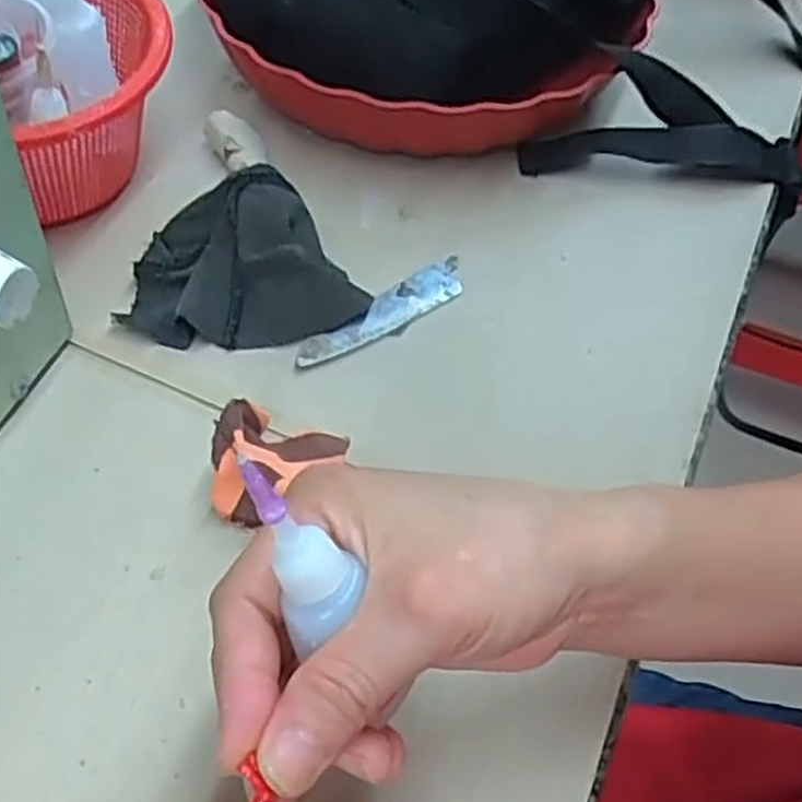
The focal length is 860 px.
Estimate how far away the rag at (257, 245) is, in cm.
39.5
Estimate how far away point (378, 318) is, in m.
0.407
